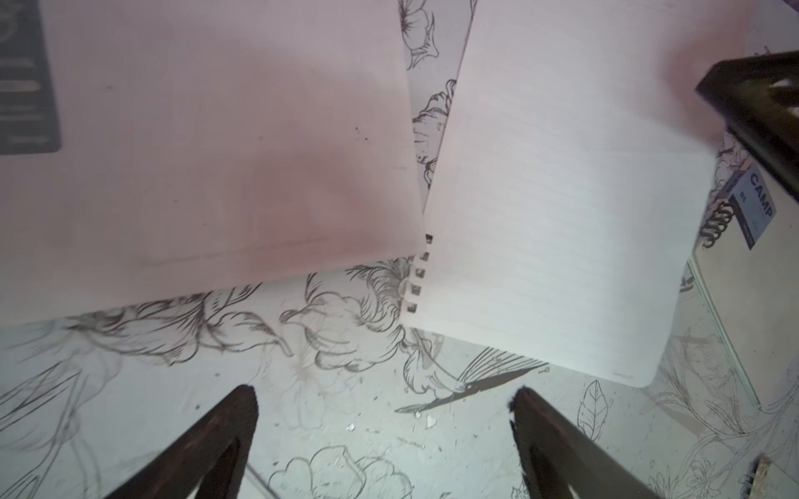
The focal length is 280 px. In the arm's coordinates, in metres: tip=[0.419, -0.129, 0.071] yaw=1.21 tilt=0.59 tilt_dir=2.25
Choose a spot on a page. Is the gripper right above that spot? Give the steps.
Page: pixel (570, 188)
Going straight down, the gripper lands at: (351, 348)
Gap right in the image: about 0.153 m
Gap up in the image: about 0.090 m
Image right, in the arm's axes = (cos(yaw), sin(yaw)) = (cos(1.21), sin(1.21)) = (0.353, 0.936)
Image up, in the arm's axes = (-sin(yaw), cos(yaw)) = (-0.936, 0.353)
Move = gap right * image right + gap up * image up = 0.153 * (0.353, 0.936) + 0.090 * (-0.936, 0.353) = (-0.030, 0.175) m
Target = tip + move = (0.419, -0.129) + (-0.030, 0.175) = (0.389, 0.046) m
Length of the move = sqrt((-0.030)^2 + 0.175^2) = 0.178 m
Lined up (within 0.02 m)? 0.178 >= 0.02, so no
